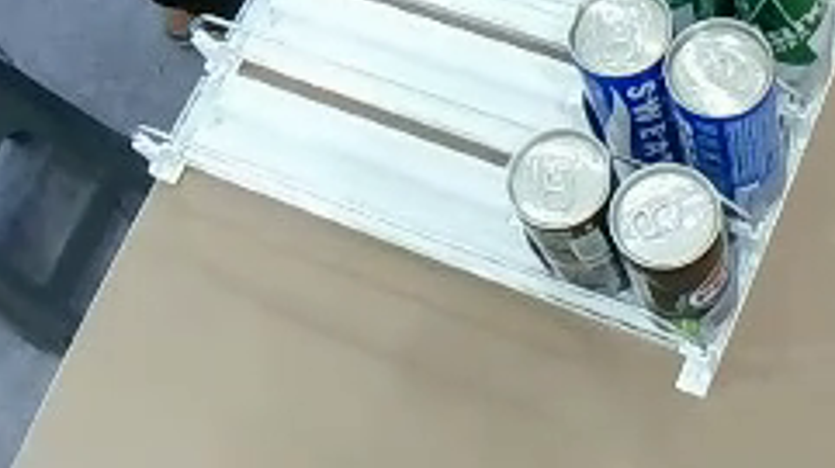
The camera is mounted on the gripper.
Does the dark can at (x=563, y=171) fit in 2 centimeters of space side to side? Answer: Nope.
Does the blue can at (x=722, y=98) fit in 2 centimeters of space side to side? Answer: Nope.
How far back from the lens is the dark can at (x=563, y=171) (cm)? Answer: Looks like 58.6 centimeters.
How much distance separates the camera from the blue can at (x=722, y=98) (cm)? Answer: Roughly 56.8 centimeters from the viewpoint.
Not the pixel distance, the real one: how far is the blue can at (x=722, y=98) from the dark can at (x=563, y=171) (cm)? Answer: My estimate is 8.2 centimeters.
